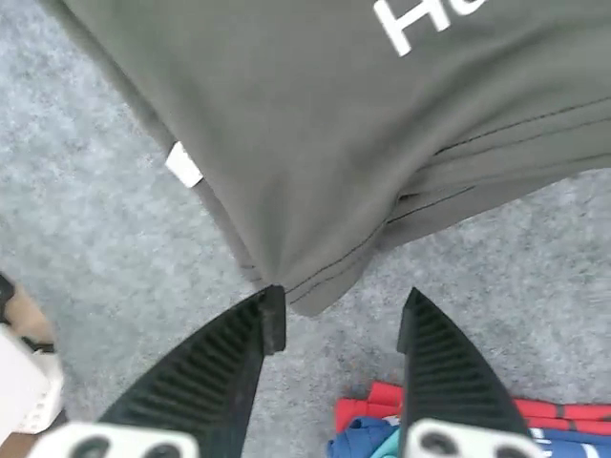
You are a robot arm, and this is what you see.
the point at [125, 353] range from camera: 22.6cm
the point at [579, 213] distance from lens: 17.0cm
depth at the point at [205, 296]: 21.0cm
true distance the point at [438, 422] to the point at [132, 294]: 17.4cm
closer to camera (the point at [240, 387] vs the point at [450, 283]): the point at [240, 387]
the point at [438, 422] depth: 7.9cm
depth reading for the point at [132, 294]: 21.2cm
